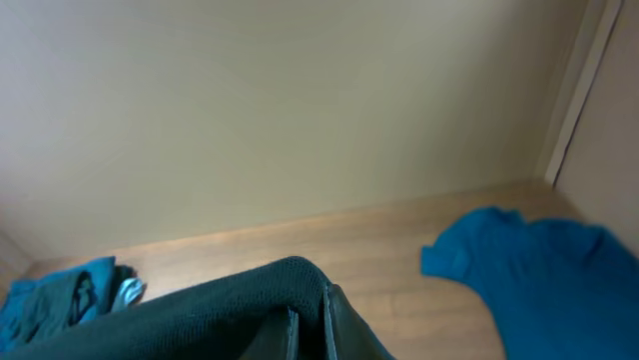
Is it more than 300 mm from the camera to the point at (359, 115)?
yes
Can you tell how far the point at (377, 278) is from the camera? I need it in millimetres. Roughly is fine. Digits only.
744
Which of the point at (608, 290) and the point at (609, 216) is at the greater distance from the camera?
point at (609, 216)
